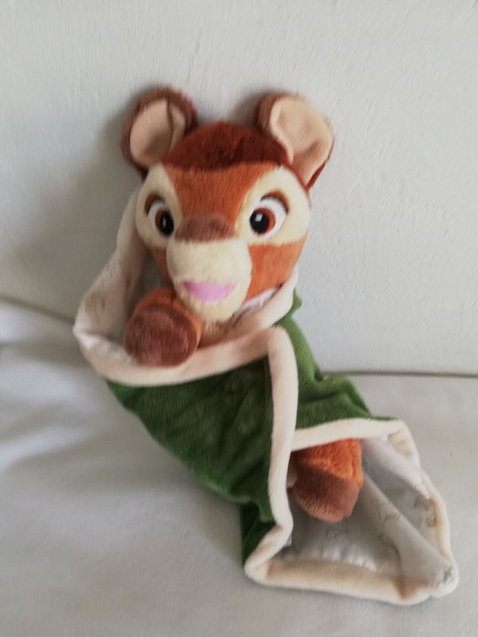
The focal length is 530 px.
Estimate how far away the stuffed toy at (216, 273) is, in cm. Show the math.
Endpoints: (278, 92), (317, 519)
Actual size ≈ 30.2 cm
Apparent size = √((317 - 278)² + (519 - 92)²) = 429 px
Depth = focal length · actual size / apparent size = 530 · 30.2 / 429 = 37.3 cm
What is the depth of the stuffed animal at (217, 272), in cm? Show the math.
Endpoints: (284, 93), (321, 521)
Actual size ≈ 30.3 cm
Apparent size = √((321 - 284)² + (521 - 93)²) = 430 px
Depth = focal length · actual size / apparent size = 530 · 30.3 / 430 = 37.3 cm
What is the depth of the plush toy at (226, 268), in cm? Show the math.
Endpoints: (276, 91), (315, 518)
Actual size ≈ 30.3 cm
Apparent size = √((315 - 276)² + (518 - 91)²) = 429 px
Depth = focal length · actual size / apparent size = 530 · 30.3 / 429 = 37.4 cm
